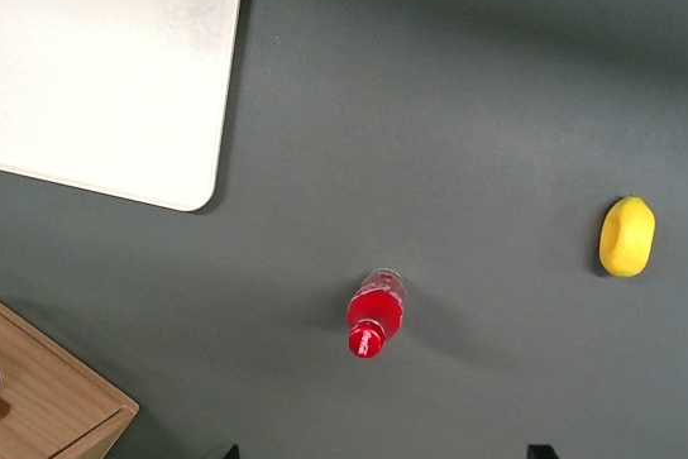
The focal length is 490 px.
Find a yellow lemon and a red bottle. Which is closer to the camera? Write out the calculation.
Yellow lemon: at (627, 234), depth: about 50.4 cm
Red bottle: at (374, 316), depth: about 42.1 cm
Depths: 42.1 < 50.4
Closer: red bottle
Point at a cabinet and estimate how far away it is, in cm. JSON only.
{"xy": [56, 412], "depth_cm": 51.8}
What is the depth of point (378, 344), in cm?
39.0
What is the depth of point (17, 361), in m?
0.536
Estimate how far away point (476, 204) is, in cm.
54.7
